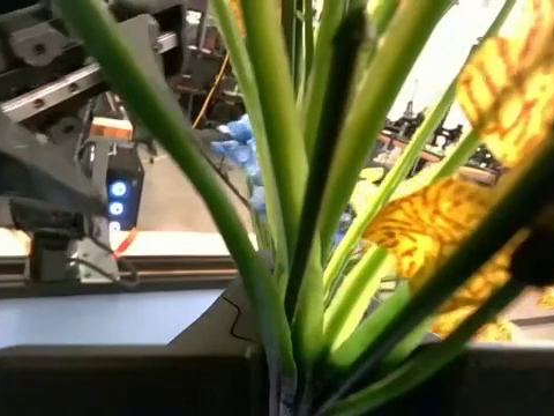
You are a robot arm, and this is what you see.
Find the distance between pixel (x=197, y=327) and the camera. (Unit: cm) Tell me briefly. I'd say 6.3cm.
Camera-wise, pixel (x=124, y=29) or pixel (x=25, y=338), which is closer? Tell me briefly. Pixel (x=124, y=29) sits closer.
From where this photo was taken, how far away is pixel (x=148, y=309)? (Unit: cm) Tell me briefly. Its depth is about 50.7cm.
